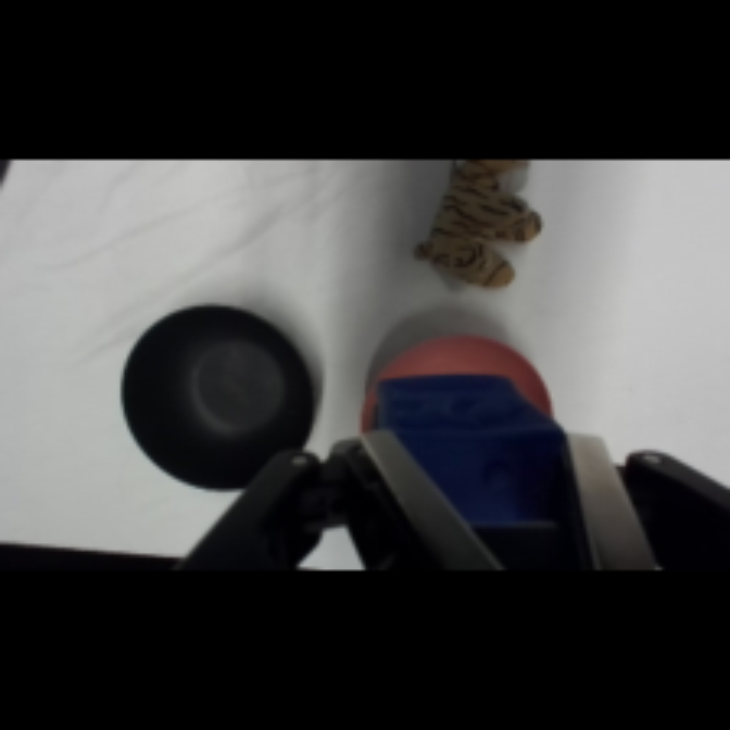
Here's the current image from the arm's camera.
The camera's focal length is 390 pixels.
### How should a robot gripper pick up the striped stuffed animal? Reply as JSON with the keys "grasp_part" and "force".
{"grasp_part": "the body", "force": "gentle but firm, since it looks soft"}

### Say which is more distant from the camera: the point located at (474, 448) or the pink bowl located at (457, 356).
The pink bowl is more distant.

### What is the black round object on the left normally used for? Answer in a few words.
Holding food

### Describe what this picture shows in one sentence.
A gripper holds a dark blue object over a pinkish-red bowl on a white cloth, with a black bowl to the left and a striped tiger plush toy beyond.

